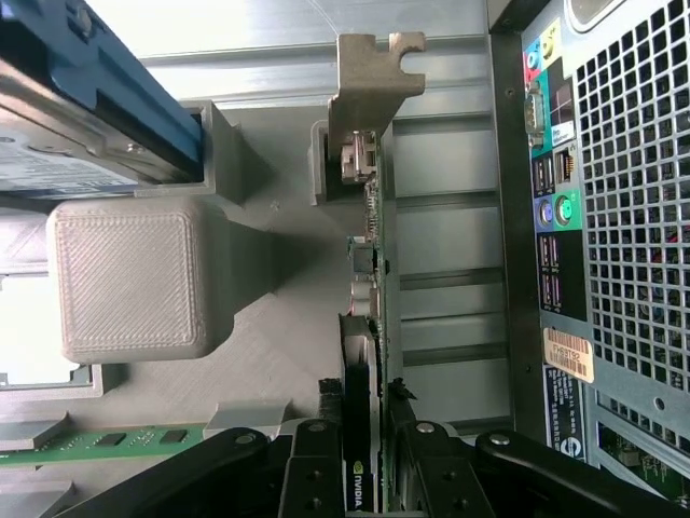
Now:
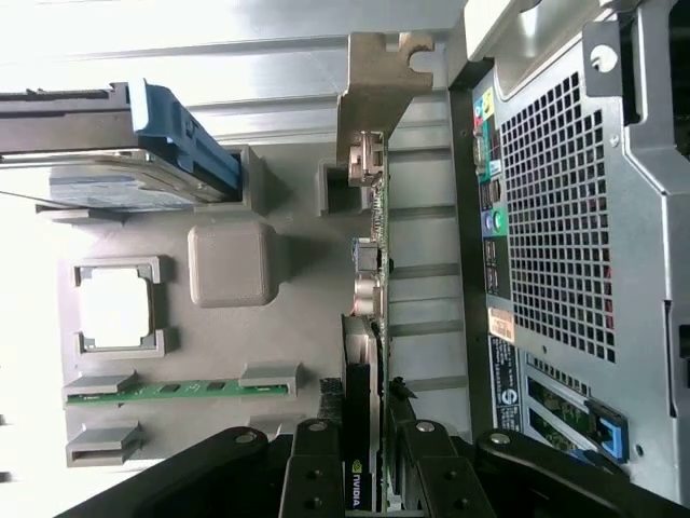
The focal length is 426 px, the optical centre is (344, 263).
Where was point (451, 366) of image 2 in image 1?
[490, 404]
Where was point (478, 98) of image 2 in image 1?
[532, 42]
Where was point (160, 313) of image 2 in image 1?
hidden
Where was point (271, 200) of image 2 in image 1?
[249, 183]
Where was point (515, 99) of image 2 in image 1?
[602, 28]
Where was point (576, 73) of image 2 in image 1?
out of view
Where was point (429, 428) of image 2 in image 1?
on the gripper
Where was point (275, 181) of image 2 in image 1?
[255, 159]
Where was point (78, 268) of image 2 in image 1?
out of view
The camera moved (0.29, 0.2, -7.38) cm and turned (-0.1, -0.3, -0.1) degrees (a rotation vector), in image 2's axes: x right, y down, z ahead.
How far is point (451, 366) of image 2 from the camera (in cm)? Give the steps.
In image 1: (490, 404)
Lens distortion: small
Without the rotation = (490, 404) rotated by (0.1, 0.3, 0.1) degrees = (492, 404)
Shift in x = 492 - 451 = 41 px
Pixels from centre = 492 - 344 = 148 px
Depth = (focal length * move right - pixels from centre * move ahead) / shift = (426 * 0.29 - 148 * (-7.38)) / 41 = (123.54 - (-1092.24)) / 41 = 1215.78 / 41 = 29.7 cm
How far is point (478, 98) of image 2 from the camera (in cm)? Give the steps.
In image 1: (532, 42)
Lens distortion: small
Without the rotation = (532, 42) rotated by (0.1, 0.3, 0.1) degrees = (535, 41)
Shift in x = 535 - 478 = 57 px
Pixels from centre = 535 - 344 = 191 px
Depth = (focal length * move right - pixels from centre * move ahead) / shift = (426 * 0.29 - 191 * (-7.38)) / 57 = (123.54 - (-1409.58)) / 57 = 1533.12 / 57 = 26.9 cm
